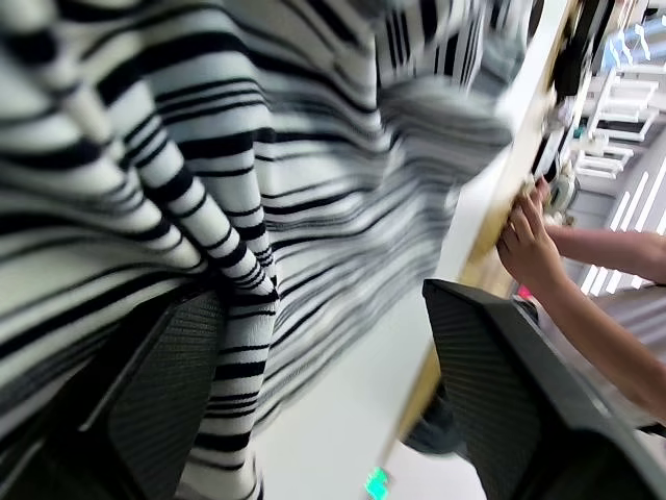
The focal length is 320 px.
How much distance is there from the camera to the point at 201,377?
0.266ft

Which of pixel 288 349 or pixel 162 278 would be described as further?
pixel 288 349

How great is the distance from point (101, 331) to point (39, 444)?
2.8 centimetres

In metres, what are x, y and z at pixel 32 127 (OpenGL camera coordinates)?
(-0.050, 0.023, -0.052)

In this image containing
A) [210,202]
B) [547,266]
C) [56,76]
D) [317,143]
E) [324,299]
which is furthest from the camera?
[547,266]

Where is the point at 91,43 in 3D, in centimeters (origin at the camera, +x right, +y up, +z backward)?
(-4.2, 4.0, -5.5)

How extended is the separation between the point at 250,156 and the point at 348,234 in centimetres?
6.9

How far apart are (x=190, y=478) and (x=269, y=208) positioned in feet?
0.29

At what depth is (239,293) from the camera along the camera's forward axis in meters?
0.09

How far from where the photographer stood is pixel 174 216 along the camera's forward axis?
0.07 m

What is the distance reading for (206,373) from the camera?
3.30 inches

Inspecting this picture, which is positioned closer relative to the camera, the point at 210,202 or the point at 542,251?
the point at 210,202

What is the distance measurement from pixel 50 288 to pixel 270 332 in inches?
2.24

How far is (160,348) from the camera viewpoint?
0.06m

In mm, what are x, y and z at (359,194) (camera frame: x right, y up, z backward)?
(12, 31, -131)

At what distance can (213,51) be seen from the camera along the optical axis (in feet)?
0.21

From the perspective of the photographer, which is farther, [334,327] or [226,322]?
[334,327]

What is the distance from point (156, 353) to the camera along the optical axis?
0.203ft

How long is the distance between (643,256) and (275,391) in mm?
930

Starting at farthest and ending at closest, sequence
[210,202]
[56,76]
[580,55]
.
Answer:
[580,55]
[210,202]
[56,76]

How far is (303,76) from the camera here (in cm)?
8.5

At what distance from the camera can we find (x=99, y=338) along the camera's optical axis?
0.235ft
